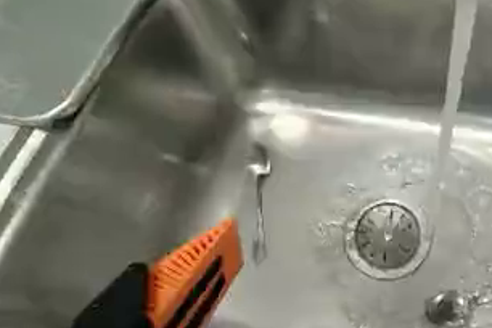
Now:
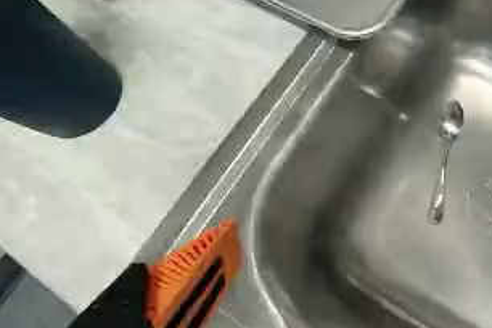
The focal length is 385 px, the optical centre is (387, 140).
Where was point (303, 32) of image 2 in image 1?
[15, 129]
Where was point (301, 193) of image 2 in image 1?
[49, 280]
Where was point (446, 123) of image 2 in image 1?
[252, 165]
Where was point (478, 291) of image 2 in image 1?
[313, 313]
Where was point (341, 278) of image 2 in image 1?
out of view
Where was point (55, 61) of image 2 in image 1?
out of view
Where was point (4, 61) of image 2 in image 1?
out of view
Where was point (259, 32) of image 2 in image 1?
out of view
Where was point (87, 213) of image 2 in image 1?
out of view
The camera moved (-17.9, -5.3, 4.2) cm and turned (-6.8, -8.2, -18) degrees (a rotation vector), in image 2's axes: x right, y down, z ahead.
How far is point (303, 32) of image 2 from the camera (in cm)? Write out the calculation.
In image 1: (15, 129)
Lens distortion: too large to triangulate
Depth ≈ 32.2 cm
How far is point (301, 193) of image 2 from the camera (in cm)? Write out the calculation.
In image 1: (49, 280)
Lens distortion: small
With the camera's turn undone = (49, 280) rotated by (6.8, 8.2, 18) degrees = (125, 131)
Parallax in x = 125 - 301 = -176 px
Pixels from centre = 125 - 387 = -262 px
Depth = (focal length · move right - pixels from centre · move ahead) / parallax = (385 · (-17.9) - (-262) · 4.2) / (-176) = (-6891.5 - (-1100.4)) / (-176) = -5791.1 / (-176) = 32.9 cm
